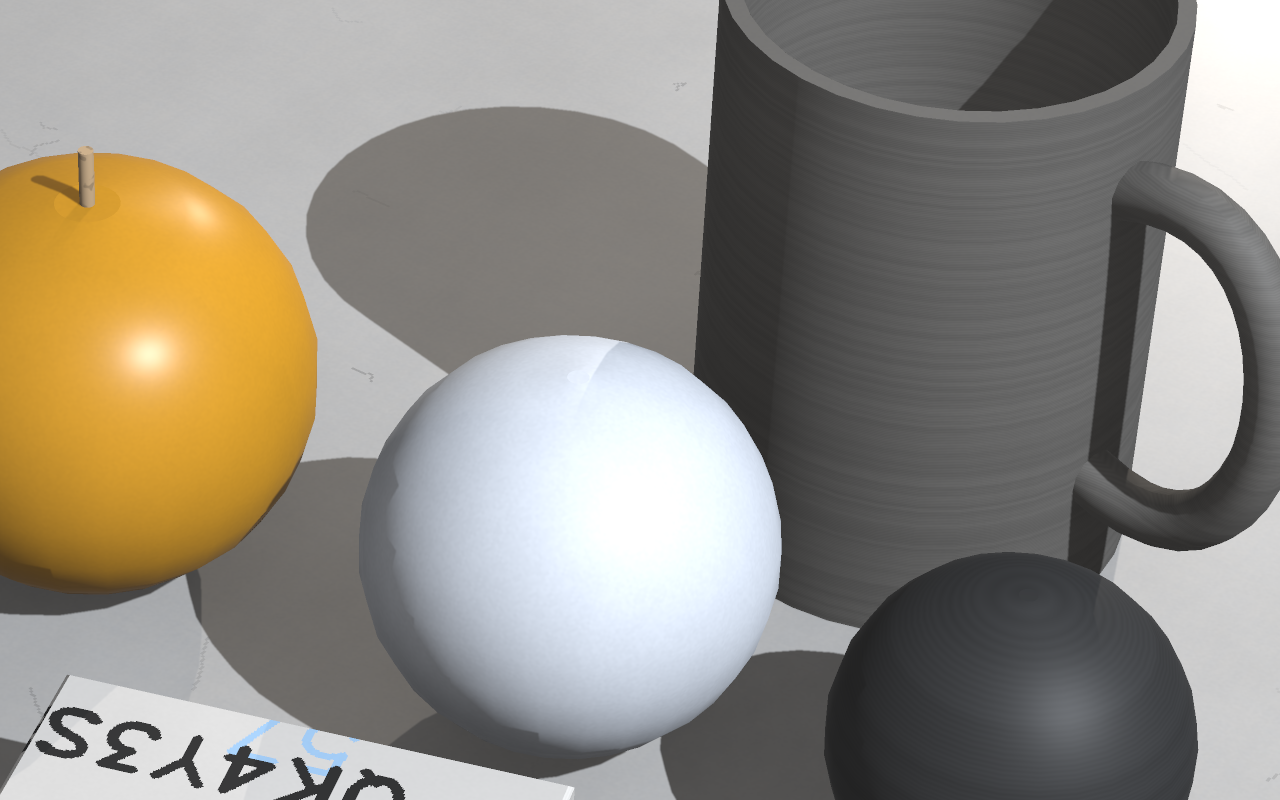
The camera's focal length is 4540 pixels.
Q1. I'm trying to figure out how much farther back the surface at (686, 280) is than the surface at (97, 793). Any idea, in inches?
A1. 6.2 inches.

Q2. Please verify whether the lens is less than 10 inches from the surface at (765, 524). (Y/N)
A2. N.

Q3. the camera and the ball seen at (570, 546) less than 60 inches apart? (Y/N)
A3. Y.

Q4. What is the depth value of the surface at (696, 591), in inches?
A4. 27.1 inches.

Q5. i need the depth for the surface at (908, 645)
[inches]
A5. 26.5 inches.

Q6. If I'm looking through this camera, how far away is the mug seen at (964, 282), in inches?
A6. 28.0 inches.

